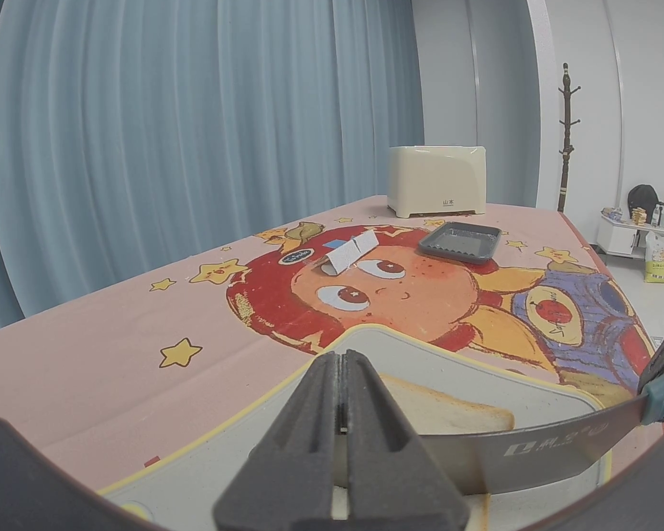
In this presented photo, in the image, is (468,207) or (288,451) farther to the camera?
(468,207)

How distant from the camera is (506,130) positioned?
1917 mm

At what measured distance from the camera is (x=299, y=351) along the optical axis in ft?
0.636

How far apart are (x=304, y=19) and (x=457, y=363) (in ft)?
5.201

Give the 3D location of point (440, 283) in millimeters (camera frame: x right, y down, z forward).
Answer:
(123, 22, 273)

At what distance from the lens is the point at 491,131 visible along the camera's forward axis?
201.0cm

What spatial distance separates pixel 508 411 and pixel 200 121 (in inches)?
42.00

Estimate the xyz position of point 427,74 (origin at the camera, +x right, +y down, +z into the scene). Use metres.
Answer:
(1.040, -2.023, 2.087)

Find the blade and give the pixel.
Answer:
(534, 452)

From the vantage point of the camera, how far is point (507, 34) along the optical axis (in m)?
1.450

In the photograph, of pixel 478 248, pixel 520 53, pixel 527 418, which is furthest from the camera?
pixel 520 53

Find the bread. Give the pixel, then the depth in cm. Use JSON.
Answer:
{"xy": [453, 417], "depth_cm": 12.6}

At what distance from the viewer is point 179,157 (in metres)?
0.725

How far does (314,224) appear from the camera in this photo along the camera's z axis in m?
0.540

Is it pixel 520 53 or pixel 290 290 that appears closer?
pixel 290 290

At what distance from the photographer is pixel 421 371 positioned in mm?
162

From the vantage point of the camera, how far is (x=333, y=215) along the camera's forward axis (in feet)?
1.985

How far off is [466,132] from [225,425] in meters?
2.900

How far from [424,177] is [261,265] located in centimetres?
38.9
